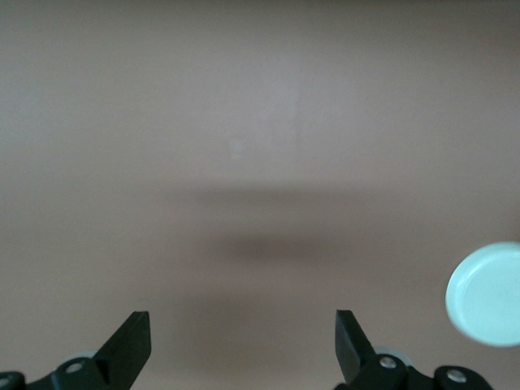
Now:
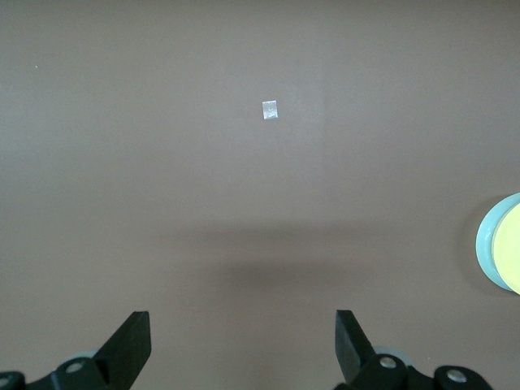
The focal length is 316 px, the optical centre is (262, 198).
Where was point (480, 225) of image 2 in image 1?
[452, 274]
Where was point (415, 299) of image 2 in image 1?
[383, 344]
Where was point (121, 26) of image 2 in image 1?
[78, 50]
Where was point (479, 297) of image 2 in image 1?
[447, 344]
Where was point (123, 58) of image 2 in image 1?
[81, 86]
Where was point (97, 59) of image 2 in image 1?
[52, 85]
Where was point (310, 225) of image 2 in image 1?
[279, 268]
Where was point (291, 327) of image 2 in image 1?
[257, 368]
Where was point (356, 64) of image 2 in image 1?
[332, 104]
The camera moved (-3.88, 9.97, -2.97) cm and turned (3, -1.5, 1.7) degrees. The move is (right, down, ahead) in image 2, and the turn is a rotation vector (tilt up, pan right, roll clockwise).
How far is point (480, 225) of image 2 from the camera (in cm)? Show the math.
Same point in image 1: (452, 274)
Lens distortion: small
Without the rotation = (452, 274) rotated by (-3, 1.5, -1.7) degrees = (469, 287)
Disparity in y = 287 - 225 = 62 px
Pixels from centre = 287 - 198 = 89 px
Depth = (focal length * move down - pixels from centre * move ahead) / disparity = (316 * 9.97 - 89 * (-2.97)) / 62 = (3150.52 - (-264.33)) / 62 = 3414.85 / 62 = 55.1 cm
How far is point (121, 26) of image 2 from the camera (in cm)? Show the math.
Same point in image 1: (78, 50)
Lens distortion: small
Without the rotation = (78, 50) rotated by (-3, 1.5, -1.7) degrees = (89, 77)
Disparity in y = 77 - 26 = 51 px
Pixels from centre = 77 - 198 = -121 px
Depth = (focal length * move down - pixels from centre * move ahead) / disparity = (316 * 9.97 - (-121) * (-2.97)) / 51 = (3150.52 - 359.37) / 51 = 2791.15 / 51 = 54.7 cm
